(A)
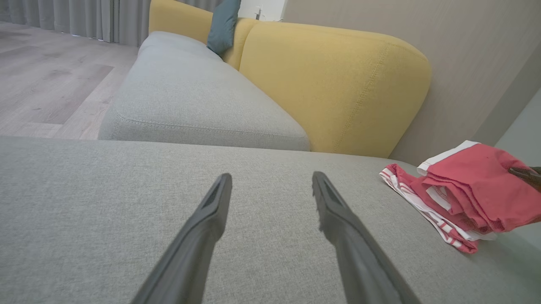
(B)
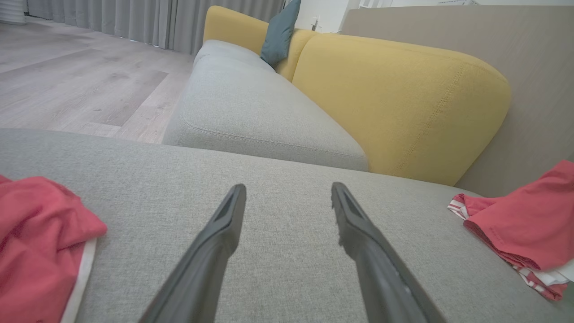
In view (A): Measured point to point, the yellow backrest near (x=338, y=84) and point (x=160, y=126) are 0.514 m apart.
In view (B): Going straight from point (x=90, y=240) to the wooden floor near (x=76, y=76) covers 1.775 m.
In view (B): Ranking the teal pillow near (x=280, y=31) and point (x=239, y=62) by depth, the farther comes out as the teal pillow near (x=280, y=31).
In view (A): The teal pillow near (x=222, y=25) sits 1.552 m from the camera.
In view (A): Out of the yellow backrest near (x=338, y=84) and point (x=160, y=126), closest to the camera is point (x=160, y=126).
